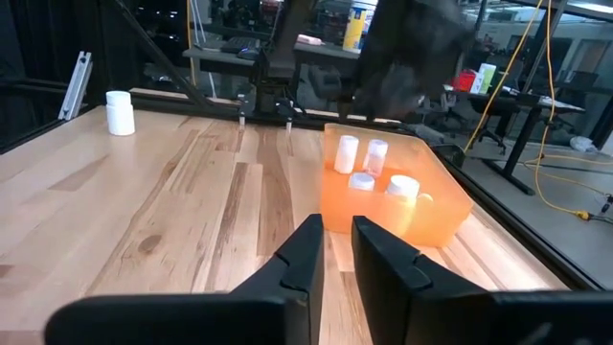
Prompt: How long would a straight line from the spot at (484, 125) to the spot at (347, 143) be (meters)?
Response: My estimate is 3.510 meters.

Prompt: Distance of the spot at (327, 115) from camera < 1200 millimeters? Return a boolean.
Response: true

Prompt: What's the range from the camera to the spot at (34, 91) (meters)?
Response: Somewhere near 0.643 meters.

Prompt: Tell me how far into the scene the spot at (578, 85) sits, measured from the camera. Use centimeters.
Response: Maybe 366.7 centimeters.

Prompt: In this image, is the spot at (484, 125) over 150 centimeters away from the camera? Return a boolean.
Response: true

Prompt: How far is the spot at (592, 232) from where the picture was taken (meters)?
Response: The depth is 2.285 meters.

